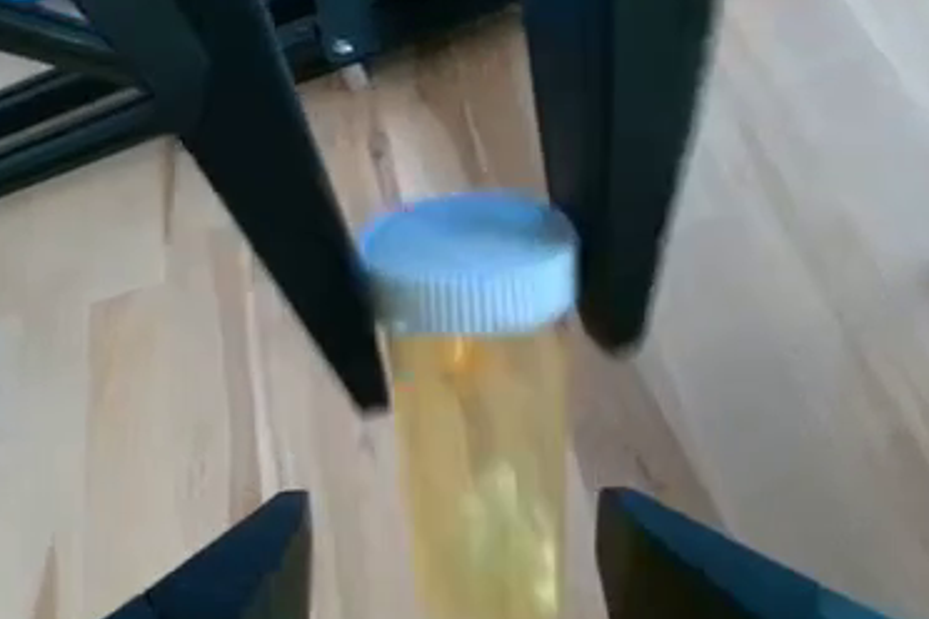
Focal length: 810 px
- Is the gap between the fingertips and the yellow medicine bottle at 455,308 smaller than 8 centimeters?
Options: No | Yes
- Yes
